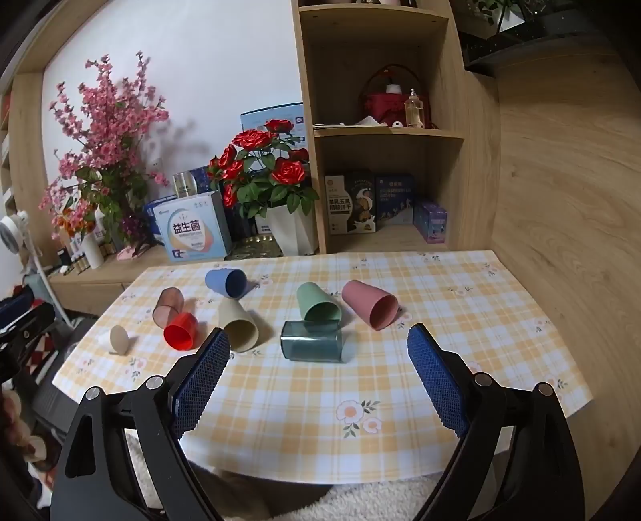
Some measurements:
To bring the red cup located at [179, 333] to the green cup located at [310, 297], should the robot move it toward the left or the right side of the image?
right

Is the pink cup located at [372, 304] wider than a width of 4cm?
Yep

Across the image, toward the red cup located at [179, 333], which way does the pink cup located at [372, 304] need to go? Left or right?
left

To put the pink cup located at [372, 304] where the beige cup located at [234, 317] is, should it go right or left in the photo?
left

